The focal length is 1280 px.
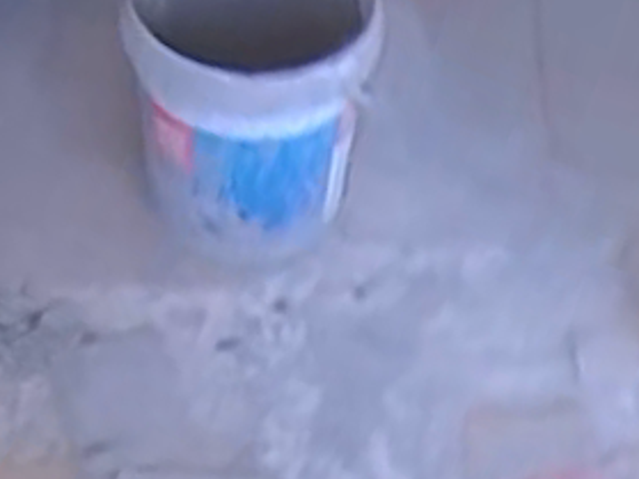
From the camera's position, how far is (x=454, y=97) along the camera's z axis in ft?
6.250

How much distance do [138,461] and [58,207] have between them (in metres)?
0.434

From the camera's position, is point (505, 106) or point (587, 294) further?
point (505, 106)

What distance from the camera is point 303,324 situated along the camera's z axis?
163.3 cm

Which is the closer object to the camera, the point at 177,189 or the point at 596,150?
the point at 177,189

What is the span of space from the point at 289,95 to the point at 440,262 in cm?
42.1

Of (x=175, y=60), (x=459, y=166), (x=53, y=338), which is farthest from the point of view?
(x=459, y=166)

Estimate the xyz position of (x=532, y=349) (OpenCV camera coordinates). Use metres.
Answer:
(0.278, 0.143, 1.658)

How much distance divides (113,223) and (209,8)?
372 millimetres

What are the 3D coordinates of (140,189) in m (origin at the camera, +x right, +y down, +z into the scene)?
(-0.237, -0.066, 1.724)

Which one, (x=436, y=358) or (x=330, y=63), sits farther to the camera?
(x=436, y=358)

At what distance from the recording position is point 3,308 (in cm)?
158.3

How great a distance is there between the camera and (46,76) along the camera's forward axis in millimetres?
1717

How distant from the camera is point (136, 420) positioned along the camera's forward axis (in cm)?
151.9

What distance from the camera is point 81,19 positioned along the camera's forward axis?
171.6 centimetres

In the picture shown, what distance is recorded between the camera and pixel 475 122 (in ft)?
6.164

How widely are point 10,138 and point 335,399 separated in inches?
22.26

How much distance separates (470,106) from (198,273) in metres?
0.485

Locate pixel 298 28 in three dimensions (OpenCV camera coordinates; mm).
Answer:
(-23, -241, 1490)

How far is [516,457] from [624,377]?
18.4cm

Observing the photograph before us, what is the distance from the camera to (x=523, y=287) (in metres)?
1.733

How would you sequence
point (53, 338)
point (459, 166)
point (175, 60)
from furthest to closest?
point (459, 166) → point (53, 338) → point (175, 60)

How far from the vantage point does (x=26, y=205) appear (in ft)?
5.759
